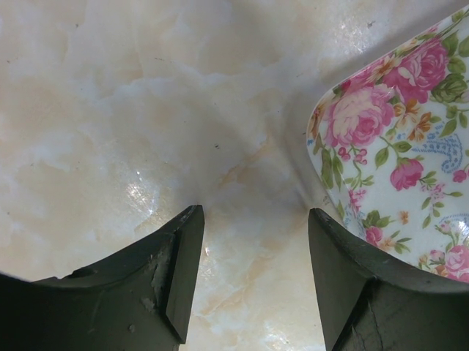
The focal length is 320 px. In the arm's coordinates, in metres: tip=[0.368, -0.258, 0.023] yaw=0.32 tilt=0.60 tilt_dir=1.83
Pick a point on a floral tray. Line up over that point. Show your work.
Floral tray: at (409, 123)
Spot straight below the gripper: (253, 213)
Gap right in the image: about 0.070 m
Gap up in the image: about 0.043 m
Image right, in the arm's axes = (cos(yaw), sin(yaw)) = (cos(0.32), sin(0.32)) = (0.949, 0.315)
Image up, in the arm's axes = (-sin(yaw), cos(yaw)) = (-0.315, 0.949)
Move = gap right * image right + gap up * image up = 0.070 * (0.949, 0.315) + 0.043 * (-0.315, 0.949) = (0.053, 0.063) m
Target = tip + move = (0.368, -0.258) + (0.053, 0.063) = (0.421, -0.195) m
Distance to move = sqrt(0.053^2 + 0.063^2) = 0.082 m
Lined up to begin with (within 0.02 m)? 0.082 >= 0.02, so no
